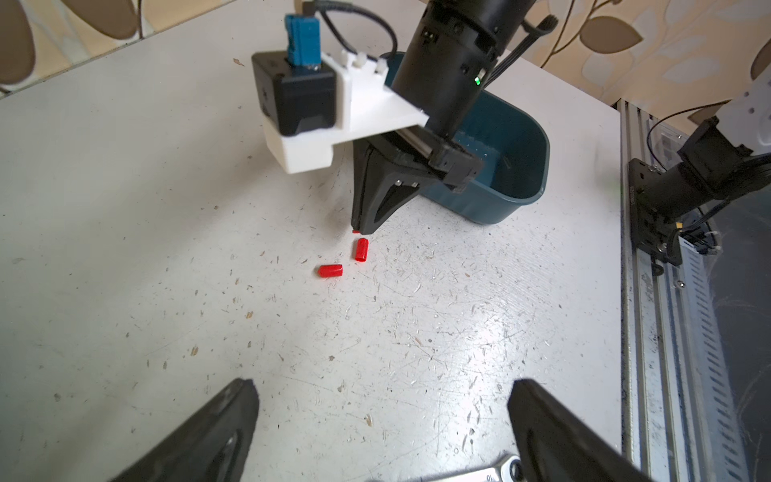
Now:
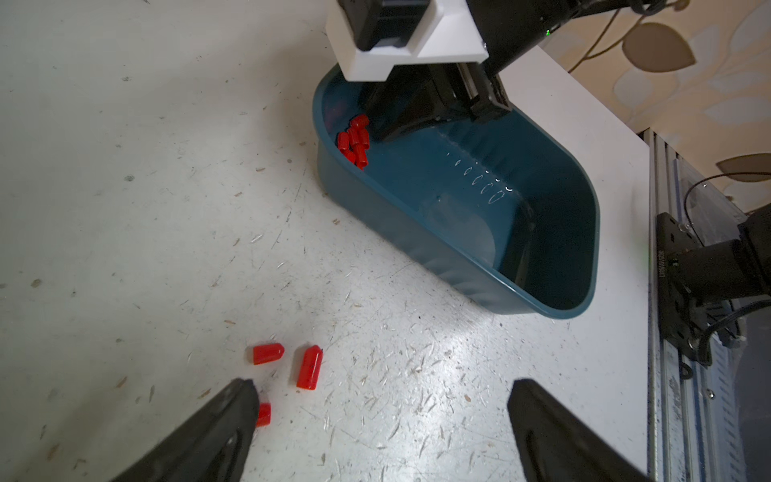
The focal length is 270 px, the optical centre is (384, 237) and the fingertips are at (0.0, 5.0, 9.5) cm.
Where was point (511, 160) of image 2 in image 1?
[485, 127]
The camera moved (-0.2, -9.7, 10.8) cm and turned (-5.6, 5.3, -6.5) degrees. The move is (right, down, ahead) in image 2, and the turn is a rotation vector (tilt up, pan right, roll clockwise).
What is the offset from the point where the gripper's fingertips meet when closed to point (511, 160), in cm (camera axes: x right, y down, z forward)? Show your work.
In image 1: (485, 127)
Lens distortion: small, but non-square pixels can throw off triangulation
Depth by eye ≈ 28.1 cm
Right of the camera ≈ 13.2 cm
Down from the camera ≈ -7.5 cm
Offset = (right, down, depth) - fingertips = (13.2, -7.5, 28.1) - (0.0, 5.0, 9.5) = (13.2, -12.5, 18.6) cm
Is that point where the fingertips would close? no
